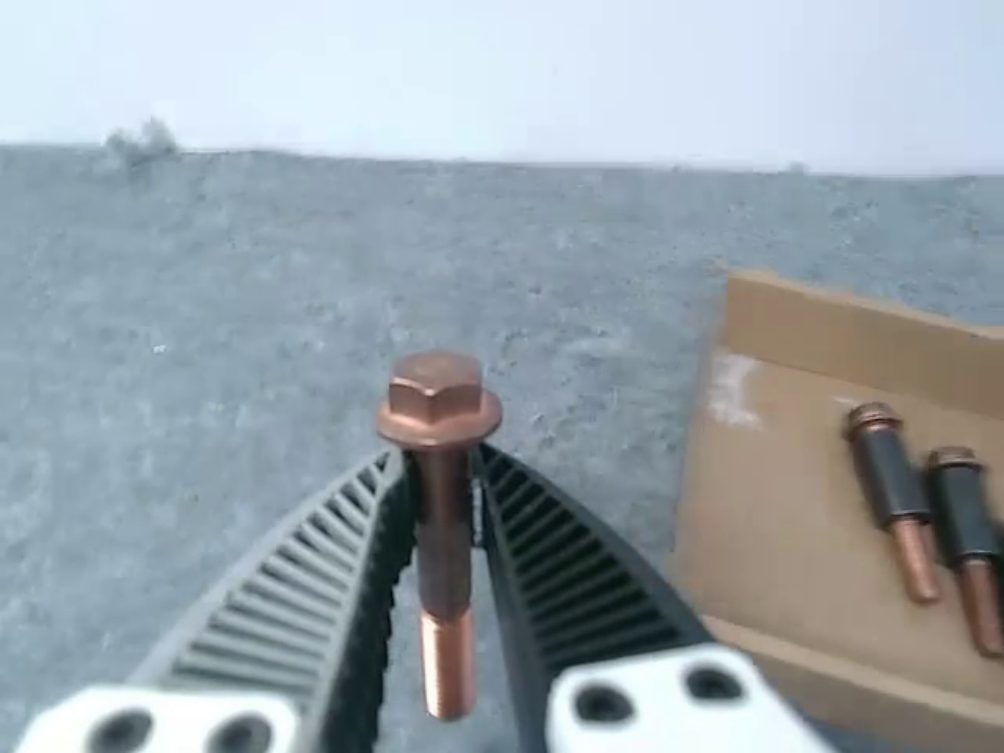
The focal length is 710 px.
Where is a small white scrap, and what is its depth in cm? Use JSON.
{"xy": [730, 369], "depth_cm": 28.5}
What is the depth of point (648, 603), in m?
0.09
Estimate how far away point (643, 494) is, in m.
0.26
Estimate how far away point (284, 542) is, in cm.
9.9
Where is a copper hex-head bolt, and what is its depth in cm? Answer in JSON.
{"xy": [890, 482], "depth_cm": 25.4}
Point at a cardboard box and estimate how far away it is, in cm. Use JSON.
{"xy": [782, 560], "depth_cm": 24.4}
